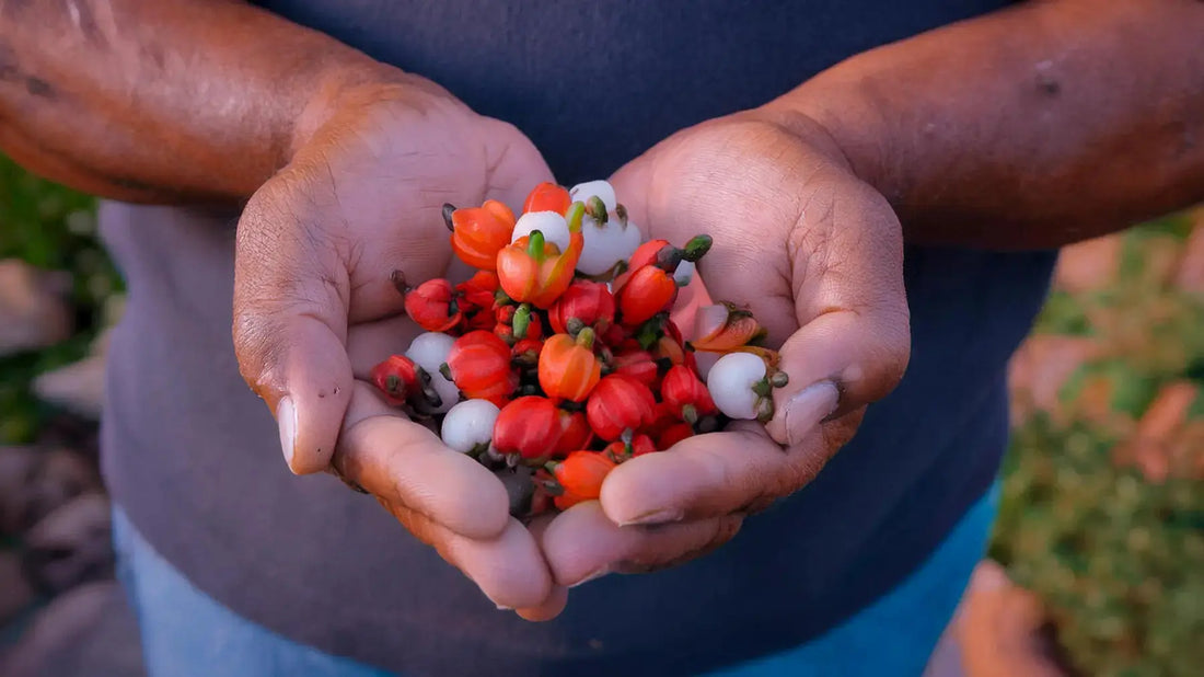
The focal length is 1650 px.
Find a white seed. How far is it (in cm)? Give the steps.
Position in the image: (432, 362)
Opposite edges: (424, 333), (449, 409)
Apparent size = sqrt((449 - 424)**2 + (409 - 333)**2) = 80 px
True size ~ 1.8 cm
Depth = focal length * true size / apparent size = 1650 * 1.8 / 80 = 37.1 cm
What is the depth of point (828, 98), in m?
0.389
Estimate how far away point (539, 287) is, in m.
0.373
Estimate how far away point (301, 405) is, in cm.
32.4
